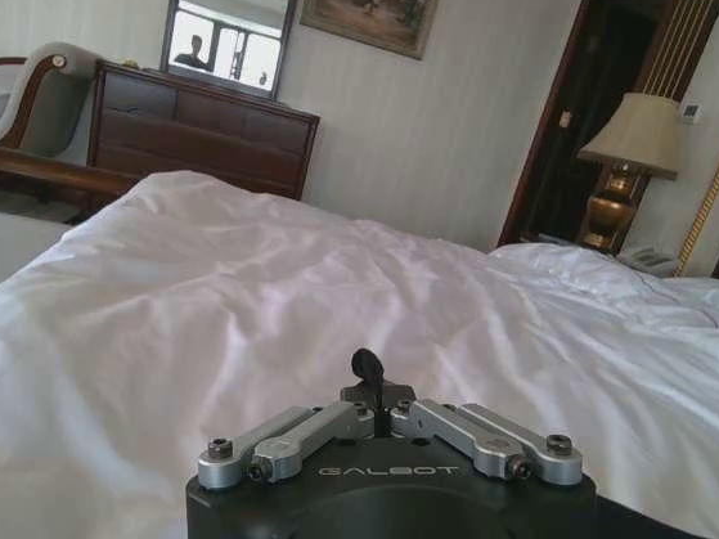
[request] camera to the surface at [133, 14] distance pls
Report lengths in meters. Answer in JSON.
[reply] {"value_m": 2.90}
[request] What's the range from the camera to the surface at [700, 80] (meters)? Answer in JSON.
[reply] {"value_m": 2.39}
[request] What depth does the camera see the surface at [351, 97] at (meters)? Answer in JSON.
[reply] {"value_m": 3.30}
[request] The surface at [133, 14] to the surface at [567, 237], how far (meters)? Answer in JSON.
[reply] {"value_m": 3.14}
